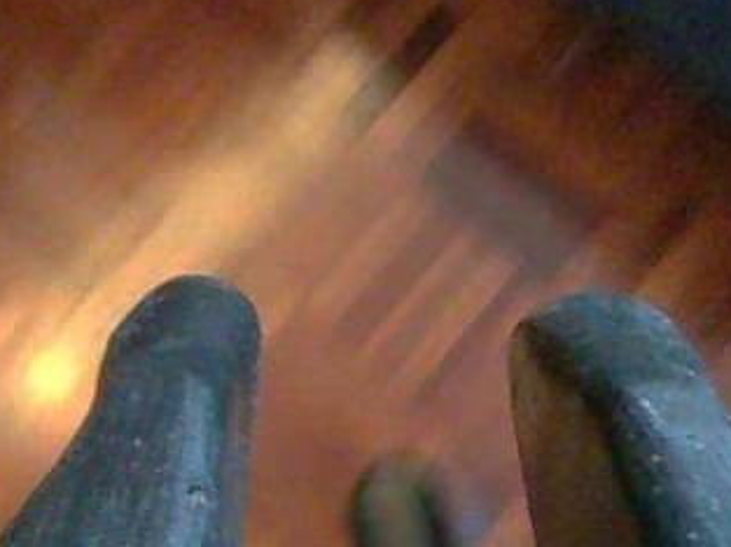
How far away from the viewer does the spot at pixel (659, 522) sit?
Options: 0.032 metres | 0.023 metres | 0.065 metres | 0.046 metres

0.065 metres

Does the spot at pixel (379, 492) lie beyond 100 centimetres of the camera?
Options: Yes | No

No

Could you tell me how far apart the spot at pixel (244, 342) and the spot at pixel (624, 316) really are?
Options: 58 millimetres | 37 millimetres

37 millimetres

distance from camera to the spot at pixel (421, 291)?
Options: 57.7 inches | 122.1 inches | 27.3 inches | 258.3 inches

27.3 inches

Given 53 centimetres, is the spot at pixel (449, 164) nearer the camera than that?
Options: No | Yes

No

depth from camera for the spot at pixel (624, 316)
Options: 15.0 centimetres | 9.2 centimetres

9.2 centimetres

